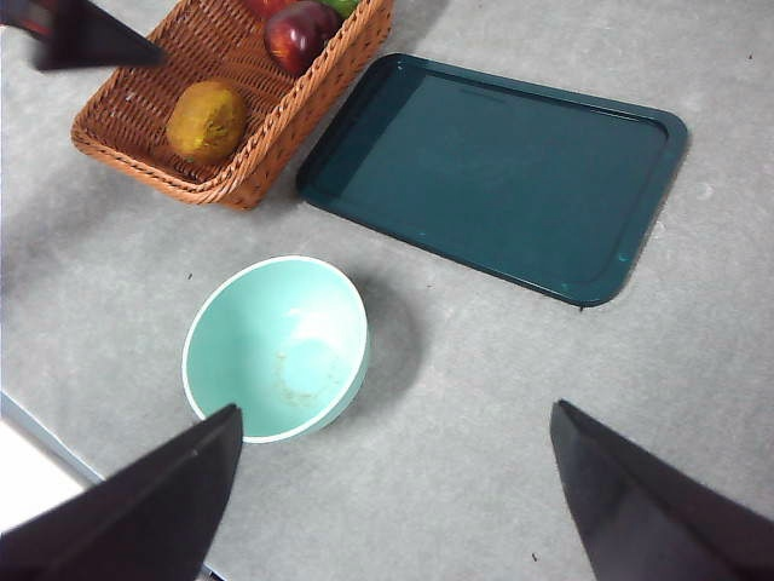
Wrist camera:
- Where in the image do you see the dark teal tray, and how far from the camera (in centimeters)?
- (x=496, y=170), 41.4cm
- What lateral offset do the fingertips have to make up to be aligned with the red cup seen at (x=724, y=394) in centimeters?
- There isn't a red cup in this view.
